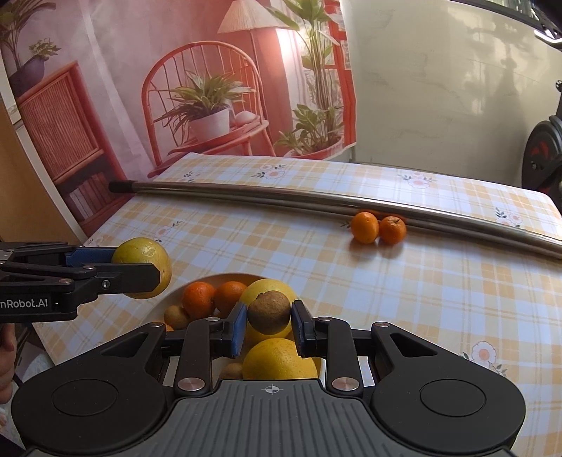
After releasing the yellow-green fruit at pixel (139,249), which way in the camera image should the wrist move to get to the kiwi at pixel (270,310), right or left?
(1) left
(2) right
(2) right

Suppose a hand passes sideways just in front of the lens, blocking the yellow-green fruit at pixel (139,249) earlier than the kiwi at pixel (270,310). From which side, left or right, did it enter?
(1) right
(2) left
(2) left

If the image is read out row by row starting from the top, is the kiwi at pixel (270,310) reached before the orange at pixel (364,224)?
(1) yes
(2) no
(2) no

